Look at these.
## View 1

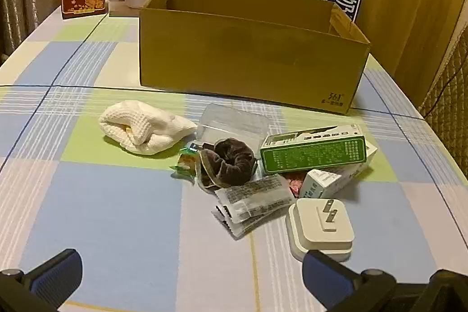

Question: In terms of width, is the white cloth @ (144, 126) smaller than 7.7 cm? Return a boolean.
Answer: True

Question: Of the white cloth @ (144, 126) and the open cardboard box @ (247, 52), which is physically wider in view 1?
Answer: The open cardboard box.

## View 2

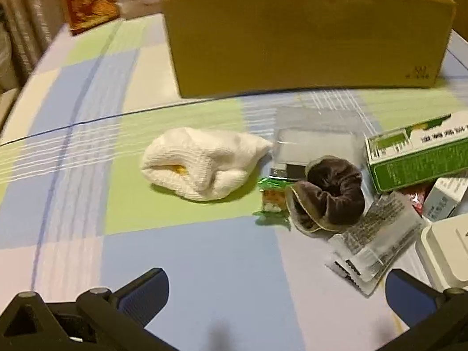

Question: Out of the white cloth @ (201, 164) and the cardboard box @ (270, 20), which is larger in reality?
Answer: The cardboard box.

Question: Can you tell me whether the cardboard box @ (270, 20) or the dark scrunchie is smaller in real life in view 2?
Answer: The dark scrunchie.

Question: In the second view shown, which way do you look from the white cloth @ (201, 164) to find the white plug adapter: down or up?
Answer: Down.

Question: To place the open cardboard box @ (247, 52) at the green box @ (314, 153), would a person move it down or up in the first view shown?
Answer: Down.

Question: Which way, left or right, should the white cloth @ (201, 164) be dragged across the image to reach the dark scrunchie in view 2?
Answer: Right.

